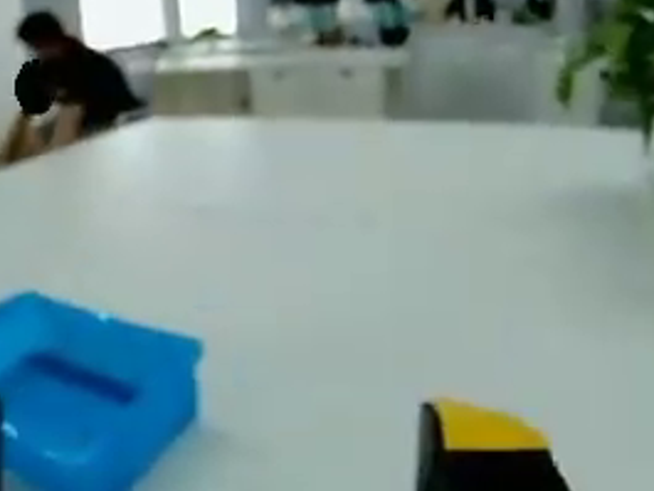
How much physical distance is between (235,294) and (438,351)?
0.621ft

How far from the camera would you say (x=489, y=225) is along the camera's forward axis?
596mm

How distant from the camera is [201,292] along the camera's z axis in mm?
471

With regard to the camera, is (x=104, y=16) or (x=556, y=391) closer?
(x=556, y=391)

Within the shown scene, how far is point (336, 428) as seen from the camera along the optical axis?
1.037 feet

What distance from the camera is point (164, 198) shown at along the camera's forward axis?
71.2 cm

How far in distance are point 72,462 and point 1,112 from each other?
4146mm

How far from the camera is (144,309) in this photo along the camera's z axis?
43.8cm

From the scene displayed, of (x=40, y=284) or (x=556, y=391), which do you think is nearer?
(x=556, y=391)

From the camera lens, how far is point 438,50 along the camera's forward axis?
1.631 meters

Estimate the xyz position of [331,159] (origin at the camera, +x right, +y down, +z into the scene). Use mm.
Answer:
(9, -145, 882)

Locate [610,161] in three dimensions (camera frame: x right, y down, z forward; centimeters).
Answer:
(48.9, -11.5, 79.0)

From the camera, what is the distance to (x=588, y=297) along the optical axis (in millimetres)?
436

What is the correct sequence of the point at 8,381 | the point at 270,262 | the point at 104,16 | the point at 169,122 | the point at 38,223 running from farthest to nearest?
the point at 104,16, the point at 169,122, the point at 38,223, the point at 270,262, the point at 8,381

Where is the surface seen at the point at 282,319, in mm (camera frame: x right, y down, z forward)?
(-35, 62, 431)

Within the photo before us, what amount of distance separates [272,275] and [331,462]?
24.4cm

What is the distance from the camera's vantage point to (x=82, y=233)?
59.1 cm

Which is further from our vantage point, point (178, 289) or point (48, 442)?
point (178, 289)

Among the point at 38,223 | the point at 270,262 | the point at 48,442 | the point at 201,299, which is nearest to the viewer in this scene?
the point at 48,442

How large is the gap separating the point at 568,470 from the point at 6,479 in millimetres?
323

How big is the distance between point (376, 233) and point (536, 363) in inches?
10.71

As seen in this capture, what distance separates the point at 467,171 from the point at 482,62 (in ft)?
3.284

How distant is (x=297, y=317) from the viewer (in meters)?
0.435
